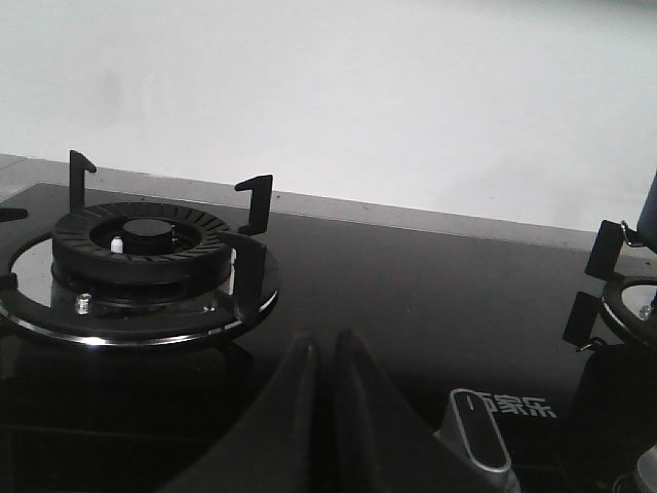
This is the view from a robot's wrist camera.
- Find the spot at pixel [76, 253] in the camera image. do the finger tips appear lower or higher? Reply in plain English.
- The finger tips are lower in the camera image.
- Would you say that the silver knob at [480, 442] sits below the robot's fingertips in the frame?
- Yes.
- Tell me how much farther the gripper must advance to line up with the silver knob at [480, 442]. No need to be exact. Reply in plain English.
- The axial distance from the jaws to the silver knob at [480, 442] is 4 cm.
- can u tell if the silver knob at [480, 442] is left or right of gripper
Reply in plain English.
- The silver knob at [480, 442] is positioned to the gripper's right.
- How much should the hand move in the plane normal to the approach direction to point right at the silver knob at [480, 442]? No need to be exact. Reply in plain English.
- To line the gripper up with the silver knob at [480, 442] in its own frame, it should move 5 cm to the right and 6 cm down.
